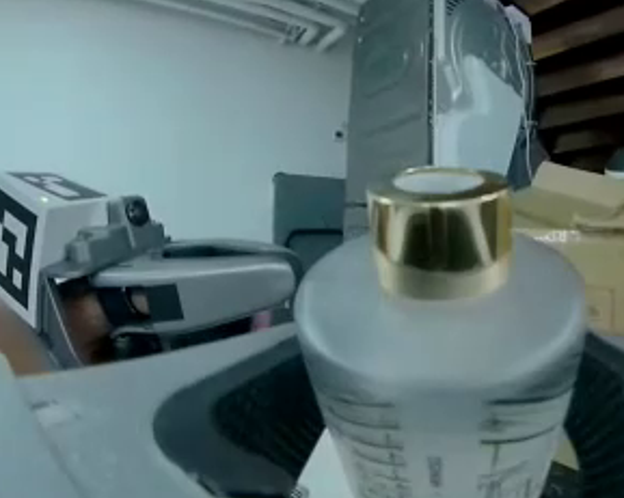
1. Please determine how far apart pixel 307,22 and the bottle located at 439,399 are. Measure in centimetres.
278.4
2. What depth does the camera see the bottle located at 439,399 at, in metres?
0.053
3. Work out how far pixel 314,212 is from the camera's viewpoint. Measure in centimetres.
254.0
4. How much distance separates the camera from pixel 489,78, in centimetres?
79.0
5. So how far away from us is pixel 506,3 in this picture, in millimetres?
844
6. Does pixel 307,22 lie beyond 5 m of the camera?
no
